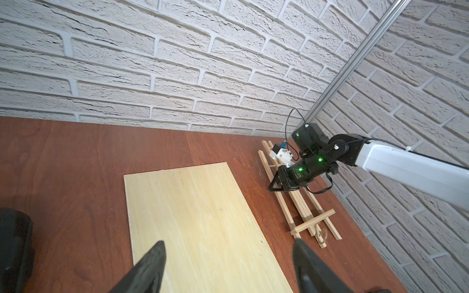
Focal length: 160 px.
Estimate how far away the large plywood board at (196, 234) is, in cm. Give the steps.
Real size ≈ 30.3 cm
Opposite edges: (131, 242), (258, 227)
Size in the image = √((258 - 131)² + (242 - 227)²) = 128 px
Depth = focal length · real size / size in the image = 160 · 30.3 / 128 = 37.9 cm
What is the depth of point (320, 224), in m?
0.559
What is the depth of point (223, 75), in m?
0.532
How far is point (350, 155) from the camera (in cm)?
38.3
